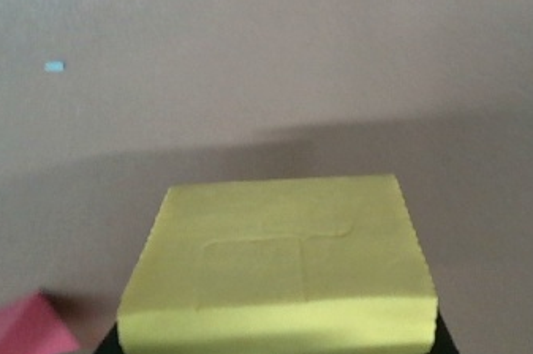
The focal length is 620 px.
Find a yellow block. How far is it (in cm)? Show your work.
Position in the image: (279, 305)
Opposite edges: (119, 327), (434, 327)
Span in pixels = 434 - 119 = 315 px
True span ≈ 6.7 cm
Depth = focal length · true span / span in pixels = 620 · 6.7 / 315 = 13.2 cm
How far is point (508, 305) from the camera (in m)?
0.250
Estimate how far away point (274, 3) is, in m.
0.213
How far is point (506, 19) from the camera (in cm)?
21.6
